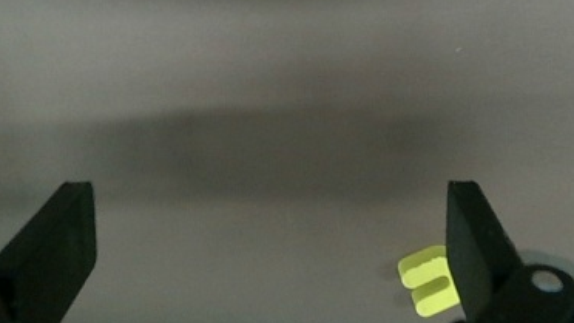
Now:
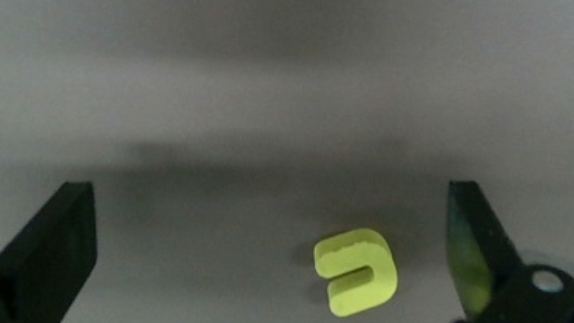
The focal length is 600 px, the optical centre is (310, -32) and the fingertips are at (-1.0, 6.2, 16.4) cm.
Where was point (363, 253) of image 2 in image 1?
[439, 266]
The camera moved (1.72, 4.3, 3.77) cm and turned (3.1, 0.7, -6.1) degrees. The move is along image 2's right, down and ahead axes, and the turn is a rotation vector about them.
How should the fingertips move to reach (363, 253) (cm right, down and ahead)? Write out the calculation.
Same point in image 1: (439, 266)
Lens distortion: small
Without the rotation = (439, 266) rotated by (-3.1, -0.7, 6.1) degrees = (400, 319)
Parallax in y = 319 - 253 = 66 px
Pixels from centre = 319 - (-32) = 351 px
Depth = (focal length * move down - pixels from centre * move ahead) / parallax = (600 * 4.3 - 351 * 3.77) / 66 = (2580 - 1323.27) / 66 = 1256.73 / 66 = 19.0 cm
Right of the camera = (x - centre x) * depth / focal length = (363 - 310) * 19.0 / 600 = 1.7 cm
Down from the camera = (y - centre y) * depth / focal length = (253 - (-32)) * 19.0 / 600 = 9.0 cm
Offset = (right, down, depth) - fingertips = (1.7, 9.0, 19.0) - (-1.0, 6.2, 16.4) = (2.7, 2.8, 2.6) cm
Between the fingers? no
